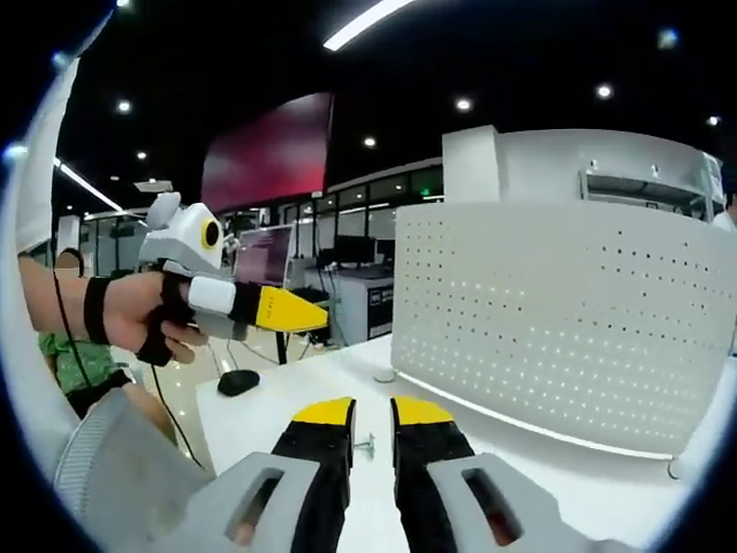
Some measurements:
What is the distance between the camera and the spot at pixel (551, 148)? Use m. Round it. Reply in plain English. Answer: 1.8 metres, roughly.
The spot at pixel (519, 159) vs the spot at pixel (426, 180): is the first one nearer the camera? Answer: yes
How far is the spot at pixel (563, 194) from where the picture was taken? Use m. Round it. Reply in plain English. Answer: It's roughly 1.8 metres from the lens.
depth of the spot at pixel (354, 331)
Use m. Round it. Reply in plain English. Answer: Roughly 2.5 metres.
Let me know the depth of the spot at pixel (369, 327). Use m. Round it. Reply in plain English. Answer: It's roughly 2.5 metres from the lens.
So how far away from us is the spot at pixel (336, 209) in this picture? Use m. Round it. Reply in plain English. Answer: That's 5.2 metres.
